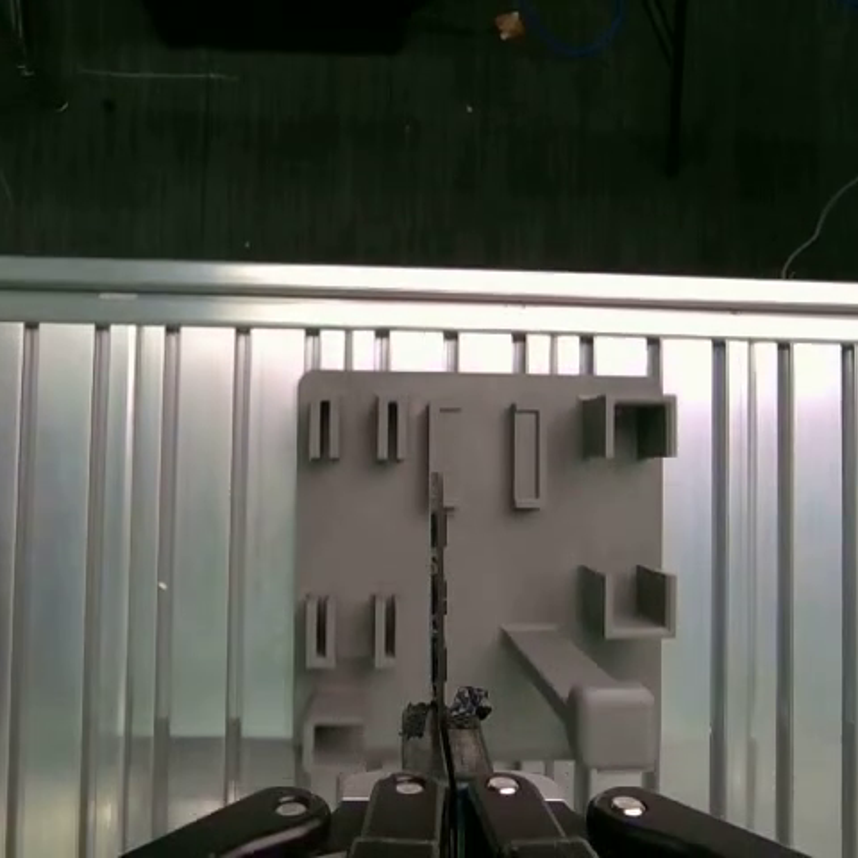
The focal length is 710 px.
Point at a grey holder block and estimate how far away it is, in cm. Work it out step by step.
Position in the image: (630, 606)
Edges: (587, 603), (676, 603)
Apparent size = 676 - 587 = 89 px
True size ≈ 4.5 cm
Depth = focal length · true size / apparent size = 710 · 4.5 / 89 = 35.9 cm
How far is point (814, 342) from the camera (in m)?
0.418
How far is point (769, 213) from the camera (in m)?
1.269
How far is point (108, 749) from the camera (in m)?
0.391
